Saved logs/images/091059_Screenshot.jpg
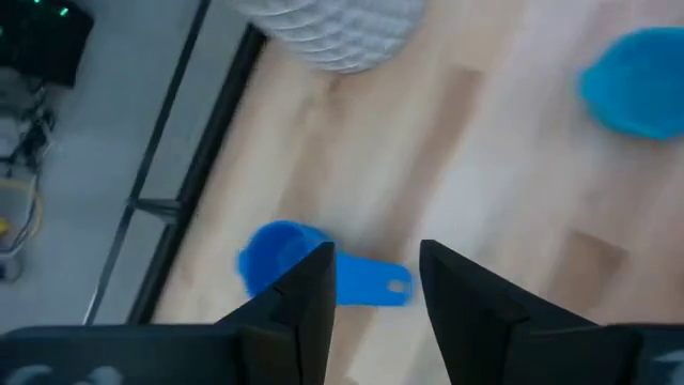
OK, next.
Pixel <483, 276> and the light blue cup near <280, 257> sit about 8.8 inches from each other.
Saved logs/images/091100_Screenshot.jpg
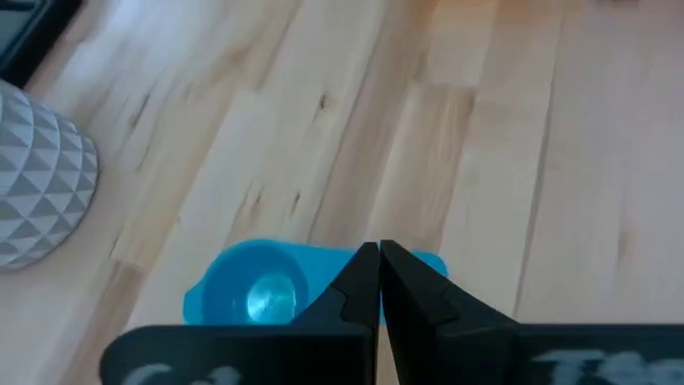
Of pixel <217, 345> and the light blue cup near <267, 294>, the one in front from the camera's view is pixel <217, 345>.
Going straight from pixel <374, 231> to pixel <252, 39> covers 8.6 inches.
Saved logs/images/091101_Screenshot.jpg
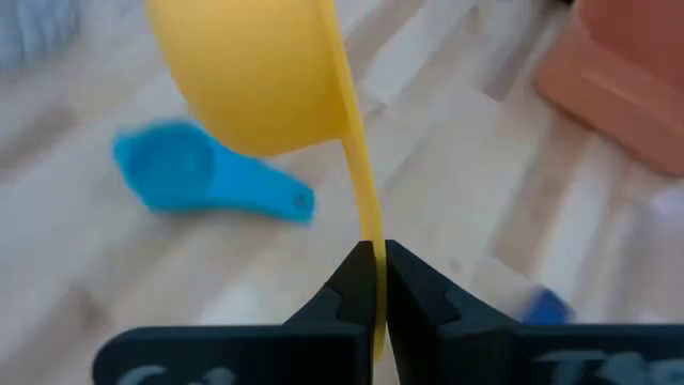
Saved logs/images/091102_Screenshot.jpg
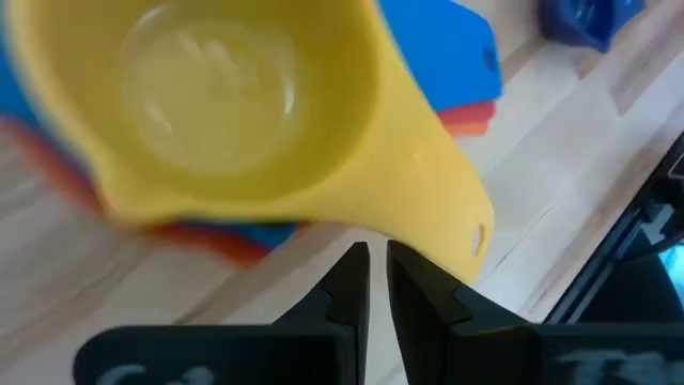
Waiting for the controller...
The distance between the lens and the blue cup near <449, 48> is 6.5 inches.
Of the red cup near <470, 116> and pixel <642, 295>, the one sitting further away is pixel <642, 295>.
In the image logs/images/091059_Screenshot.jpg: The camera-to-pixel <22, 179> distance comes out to 94.1 inches.
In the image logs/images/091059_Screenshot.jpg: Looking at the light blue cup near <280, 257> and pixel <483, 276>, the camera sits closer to pixel <483, 276>.
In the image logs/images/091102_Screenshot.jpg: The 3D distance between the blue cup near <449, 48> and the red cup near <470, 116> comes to 1.5 inches.
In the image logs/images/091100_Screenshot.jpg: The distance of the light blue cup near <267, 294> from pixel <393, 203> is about 3.7 inches.
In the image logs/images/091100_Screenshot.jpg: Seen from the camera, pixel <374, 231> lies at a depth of 8.5 inches.
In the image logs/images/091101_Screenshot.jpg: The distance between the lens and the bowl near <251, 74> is 3.4 inches.
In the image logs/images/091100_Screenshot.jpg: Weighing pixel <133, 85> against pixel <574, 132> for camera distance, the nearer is pixel <574, 132>.
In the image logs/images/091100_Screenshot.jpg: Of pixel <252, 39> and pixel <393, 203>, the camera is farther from pixel <252, 39>.
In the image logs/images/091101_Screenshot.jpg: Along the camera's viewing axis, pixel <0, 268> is 8.7 inches out.
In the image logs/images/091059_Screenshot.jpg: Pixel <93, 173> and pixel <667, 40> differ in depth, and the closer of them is pixel <667, 40>.
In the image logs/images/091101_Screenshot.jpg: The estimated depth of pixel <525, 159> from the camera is 13.0 inches.
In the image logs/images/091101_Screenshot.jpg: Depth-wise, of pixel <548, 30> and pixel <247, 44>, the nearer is pixel <247, 44>.
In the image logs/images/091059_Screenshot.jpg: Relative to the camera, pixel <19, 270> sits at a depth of 90.8 inches.
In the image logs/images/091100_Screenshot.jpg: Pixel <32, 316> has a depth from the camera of 9.6 inches.
